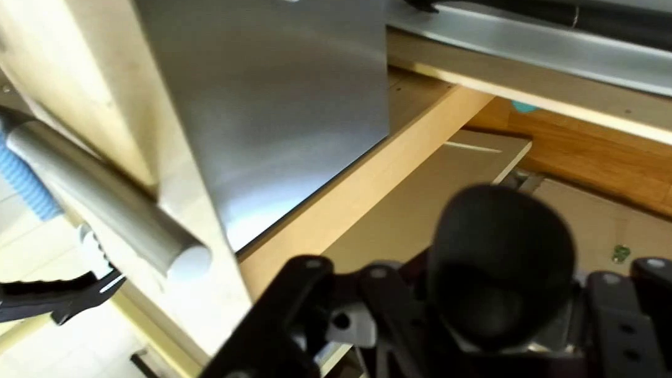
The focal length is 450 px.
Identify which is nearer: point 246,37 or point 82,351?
point 246,37

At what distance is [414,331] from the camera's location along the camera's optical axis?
0.090 meters

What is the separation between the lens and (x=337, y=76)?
34.9cm

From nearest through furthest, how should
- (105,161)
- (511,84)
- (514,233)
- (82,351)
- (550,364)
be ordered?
(550,364)
(514,233)
(105,161)
(511,84)
(82,351)

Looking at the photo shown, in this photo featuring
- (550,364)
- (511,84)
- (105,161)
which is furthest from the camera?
(511,84)

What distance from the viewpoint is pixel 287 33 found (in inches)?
11.37

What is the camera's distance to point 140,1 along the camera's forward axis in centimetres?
20.9

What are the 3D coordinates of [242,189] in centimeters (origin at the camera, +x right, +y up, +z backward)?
(-6.5, -0.1, -32.2)

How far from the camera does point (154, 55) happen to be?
0.200 m

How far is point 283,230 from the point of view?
14.62 inches

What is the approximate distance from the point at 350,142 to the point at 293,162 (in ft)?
0.237

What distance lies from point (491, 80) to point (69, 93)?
1.286 ft

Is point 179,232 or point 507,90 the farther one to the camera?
point 507,90

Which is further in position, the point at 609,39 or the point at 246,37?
the point at 609,39

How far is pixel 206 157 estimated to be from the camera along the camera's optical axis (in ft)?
0.931

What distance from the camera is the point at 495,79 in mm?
478

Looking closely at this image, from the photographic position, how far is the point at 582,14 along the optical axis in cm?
42.6

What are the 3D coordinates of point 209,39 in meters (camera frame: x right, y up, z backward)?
(-0.067, 0.079, -0.248)

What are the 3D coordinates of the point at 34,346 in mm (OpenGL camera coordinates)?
(-690, -363, -1084)

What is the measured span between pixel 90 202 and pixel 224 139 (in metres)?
0.086

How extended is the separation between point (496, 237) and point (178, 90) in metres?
0.193

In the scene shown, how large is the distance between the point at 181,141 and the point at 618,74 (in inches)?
16.15

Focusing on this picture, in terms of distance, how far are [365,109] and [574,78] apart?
22.8cm
